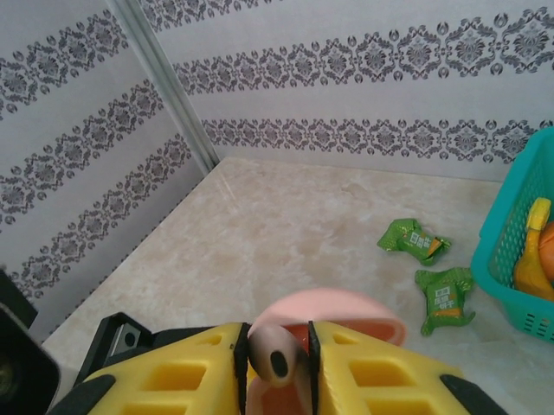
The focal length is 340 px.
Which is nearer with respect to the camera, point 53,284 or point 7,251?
point 7,251

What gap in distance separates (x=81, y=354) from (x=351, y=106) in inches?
22.92

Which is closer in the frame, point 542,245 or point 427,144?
point 542,245

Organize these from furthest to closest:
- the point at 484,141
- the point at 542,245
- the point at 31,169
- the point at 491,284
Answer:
the point at 31,169 > the point at 484,141 > the point at 542,245 > the point at 491,284

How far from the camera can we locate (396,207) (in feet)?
1.763

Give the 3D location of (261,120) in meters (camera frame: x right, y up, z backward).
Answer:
(-0.031, 0.183, -0.689)

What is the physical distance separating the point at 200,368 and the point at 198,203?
68.1 cm

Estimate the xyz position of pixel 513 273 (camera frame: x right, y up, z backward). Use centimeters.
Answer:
(24.9, -6.6, -35.4)

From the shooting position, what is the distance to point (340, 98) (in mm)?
557

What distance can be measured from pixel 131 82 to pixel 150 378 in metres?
0.734

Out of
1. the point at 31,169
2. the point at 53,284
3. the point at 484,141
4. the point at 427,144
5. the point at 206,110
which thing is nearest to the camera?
the point at 484,141

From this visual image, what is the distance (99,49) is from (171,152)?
246 mm

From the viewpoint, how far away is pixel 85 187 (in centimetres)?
64.3

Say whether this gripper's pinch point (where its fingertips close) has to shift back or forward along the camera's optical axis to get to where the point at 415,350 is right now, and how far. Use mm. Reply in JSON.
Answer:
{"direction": "forward", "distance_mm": 281}

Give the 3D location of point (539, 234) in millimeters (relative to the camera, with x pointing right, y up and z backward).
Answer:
(278, -25, -357)

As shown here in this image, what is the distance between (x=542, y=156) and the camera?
0.401 m

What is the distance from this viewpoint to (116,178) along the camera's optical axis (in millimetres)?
691

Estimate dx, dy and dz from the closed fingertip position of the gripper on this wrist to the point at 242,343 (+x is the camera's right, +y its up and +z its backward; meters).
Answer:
(-0.009, 0.002, 0.009)

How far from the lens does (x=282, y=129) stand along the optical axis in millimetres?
675

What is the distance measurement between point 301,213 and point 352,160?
14.2cm

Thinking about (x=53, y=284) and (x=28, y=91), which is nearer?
(x=28, y=91)

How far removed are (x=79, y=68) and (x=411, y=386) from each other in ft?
2.359

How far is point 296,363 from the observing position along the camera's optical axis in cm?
8.9

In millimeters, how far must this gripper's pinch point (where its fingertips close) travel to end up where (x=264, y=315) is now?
10

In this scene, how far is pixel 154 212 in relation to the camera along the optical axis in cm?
77.4

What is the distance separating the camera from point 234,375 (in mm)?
71

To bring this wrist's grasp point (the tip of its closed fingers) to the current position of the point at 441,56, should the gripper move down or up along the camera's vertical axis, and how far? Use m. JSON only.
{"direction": "up", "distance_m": 0.234}
